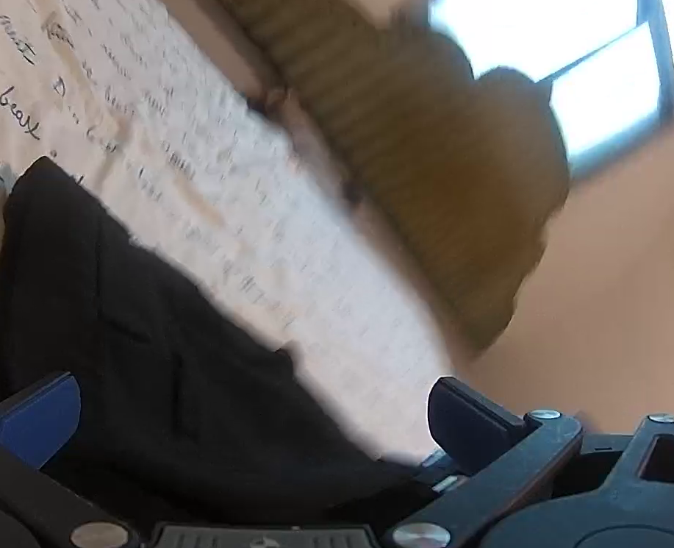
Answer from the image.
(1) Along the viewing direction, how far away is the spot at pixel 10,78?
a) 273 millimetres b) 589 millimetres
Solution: a) 273 millimetres
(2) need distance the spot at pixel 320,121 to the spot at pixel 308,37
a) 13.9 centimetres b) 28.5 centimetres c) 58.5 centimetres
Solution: b) 28.5 centimetres
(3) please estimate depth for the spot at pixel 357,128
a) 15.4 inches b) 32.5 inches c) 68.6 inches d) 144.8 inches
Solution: c) 68.6 inches
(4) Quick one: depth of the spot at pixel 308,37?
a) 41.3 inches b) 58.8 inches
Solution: b) 58.8 inches
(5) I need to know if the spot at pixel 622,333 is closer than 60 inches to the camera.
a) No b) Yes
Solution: a) No
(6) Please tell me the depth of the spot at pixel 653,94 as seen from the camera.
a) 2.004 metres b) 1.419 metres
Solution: a) 2.004 metres
